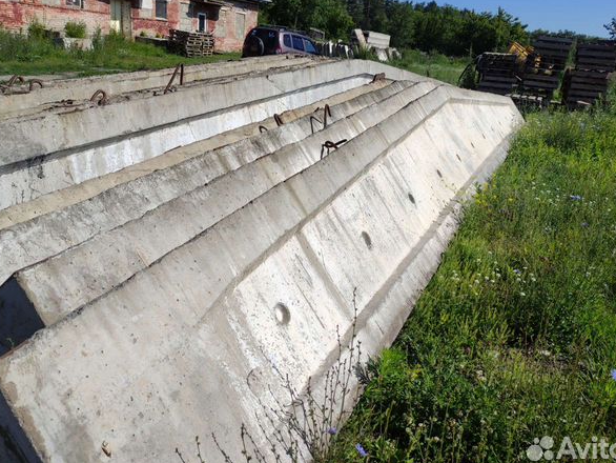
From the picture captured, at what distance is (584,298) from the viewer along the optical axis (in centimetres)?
386

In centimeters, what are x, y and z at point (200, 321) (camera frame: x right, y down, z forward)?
(-43, 36, 221)

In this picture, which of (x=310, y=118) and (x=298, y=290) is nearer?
(x=298, y=290)

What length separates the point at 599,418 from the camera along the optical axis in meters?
2.86

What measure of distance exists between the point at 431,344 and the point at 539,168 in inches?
187

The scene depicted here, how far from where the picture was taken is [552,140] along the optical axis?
8.93 m

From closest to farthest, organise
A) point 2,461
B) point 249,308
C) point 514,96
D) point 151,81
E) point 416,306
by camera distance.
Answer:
point 2,461 < point 249,308 < point 416,306 < point 151,81 < point 514,96

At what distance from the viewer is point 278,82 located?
24.3ft

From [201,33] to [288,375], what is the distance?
2483 centimetres

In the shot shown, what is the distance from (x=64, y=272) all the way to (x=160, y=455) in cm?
75

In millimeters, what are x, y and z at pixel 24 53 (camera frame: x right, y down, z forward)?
(-7788, -4898, 15010)

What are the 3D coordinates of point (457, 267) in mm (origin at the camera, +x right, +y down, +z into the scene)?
(1175, 284, 4346)

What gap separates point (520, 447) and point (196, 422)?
1557mm

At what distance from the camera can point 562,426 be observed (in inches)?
107

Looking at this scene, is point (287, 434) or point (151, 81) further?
point (151, 81)

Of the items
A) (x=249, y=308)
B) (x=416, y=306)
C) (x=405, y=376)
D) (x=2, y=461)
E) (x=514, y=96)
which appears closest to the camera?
(x=2, y=461)

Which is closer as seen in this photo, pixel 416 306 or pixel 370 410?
pixel 370 410

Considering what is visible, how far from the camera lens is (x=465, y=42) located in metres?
57.1

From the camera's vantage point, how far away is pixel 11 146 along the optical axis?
11.6 feet

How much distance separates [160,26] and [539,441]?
2549cm

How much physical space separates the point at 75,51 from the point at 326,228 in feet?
53.6

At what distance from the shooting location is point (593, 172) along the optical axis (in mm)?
7361

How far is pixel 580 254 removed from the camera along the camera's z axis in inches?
184
